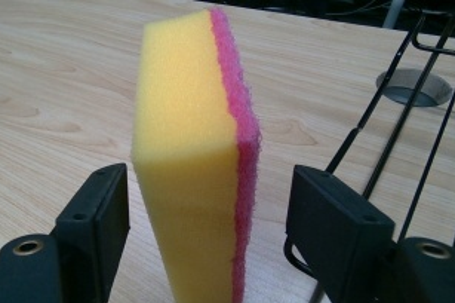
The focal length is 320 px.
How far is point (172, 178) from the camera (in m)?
0.08
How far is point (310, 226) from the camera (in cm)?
9.2
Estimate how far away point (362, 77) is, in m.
0.26
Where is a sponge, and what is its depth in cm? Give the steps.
Pixel: (191, 156)
Edge pixels: (130, 154), (257, 166)
Size in the image = sqrt((257 - 130)**2 + (166 - 154)**2) = 128 px
Actual size ~ 3.0 cm
Distance = focal length * actual size / size in the image = 320 * 3.0 / 128 = 7.5 cm
